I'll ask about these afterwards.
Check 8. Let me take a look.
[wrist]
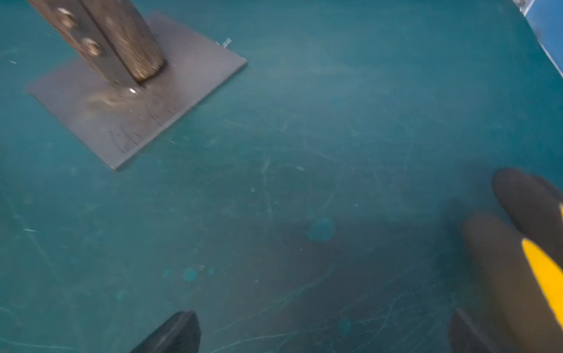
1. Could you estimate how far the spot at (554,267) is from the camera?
around 11.3 cm
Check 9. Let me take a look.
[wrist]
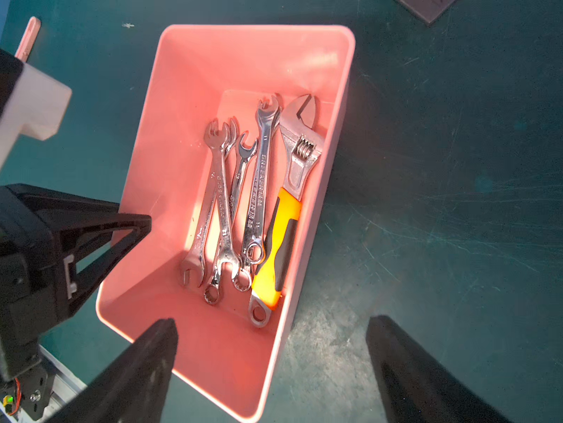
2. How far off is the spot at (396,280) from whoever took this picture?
around 20.3 cm
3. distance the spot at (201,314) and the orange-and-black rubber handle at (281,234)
around 10.9 cm
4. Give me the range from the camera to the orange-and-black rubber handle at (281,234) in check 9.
around 21.6 cm
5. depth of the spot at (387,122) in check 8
around 22.9 cm
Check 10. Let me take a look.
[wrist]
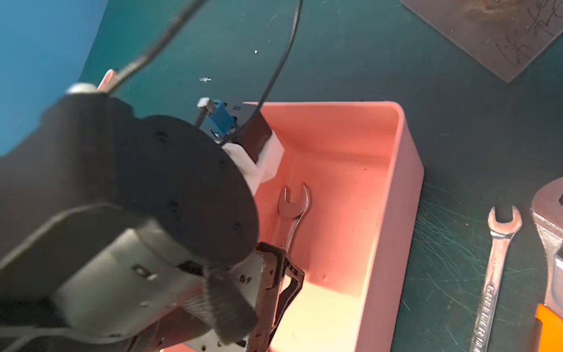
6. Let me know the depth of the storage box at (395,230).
around 23.6 cm
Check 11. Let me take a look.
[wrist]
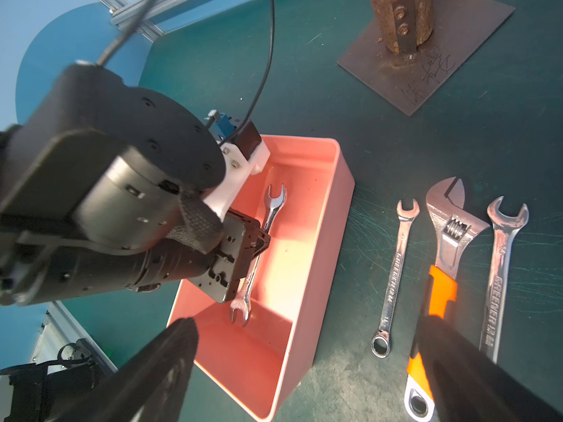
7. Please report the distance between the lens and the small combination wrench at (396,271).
around 24.0 cm
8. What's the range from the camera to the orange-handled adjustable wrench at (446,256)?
around 21.7 cm
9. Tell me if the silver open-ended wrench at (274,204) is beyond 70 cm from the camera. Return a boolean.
false
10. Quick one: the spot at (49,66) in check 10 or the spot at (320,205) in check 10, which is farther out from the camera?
the spot at (49,66) in check 10
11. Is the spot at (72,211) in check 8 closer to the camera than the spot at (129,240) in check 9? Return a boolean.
false
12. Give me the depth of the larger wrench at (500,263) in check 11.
around 19.6 cm
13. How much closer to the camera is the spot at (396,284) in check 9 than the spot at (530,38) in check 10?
6.9 cm
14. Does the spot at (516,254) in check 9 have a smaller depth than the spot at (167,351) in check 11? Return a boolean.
false
